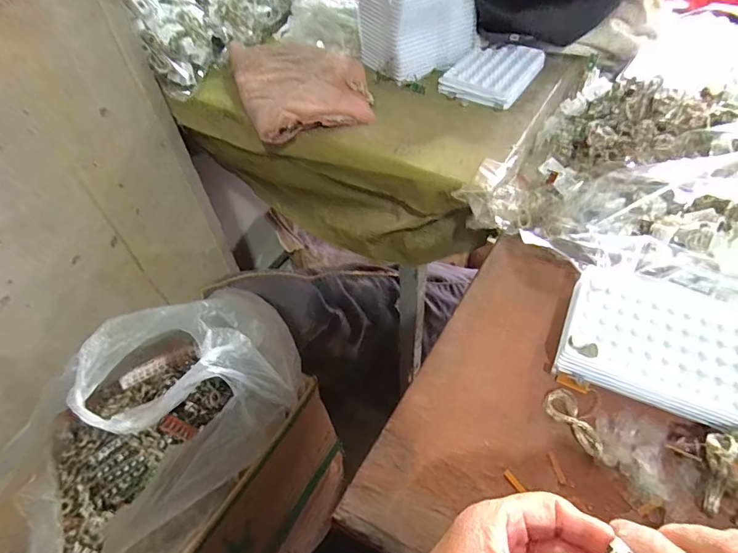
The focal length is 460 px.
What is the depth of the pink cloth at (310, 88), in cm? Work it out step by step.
Edges: (238, 93), (371, 94)
Real size ≈ 16.6 cm
Size in pixels = √((371 − 238)² + (94 − 93)²) = 133 px
Depth = focal length × real size ÷ size in pixels = 460 × 16.6 ÷ 133 = 57.4 cm
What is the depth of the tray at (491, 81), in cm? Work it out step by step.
Edges: (439, 77), (535, 77)
Real size ≈ 12.1 cm
Size in pixels = 535 − 439 = 96 px
Depth = focal length × real size ÷ size in pixels = 460 × 12.1 ÷ 96 = 58.0 cm
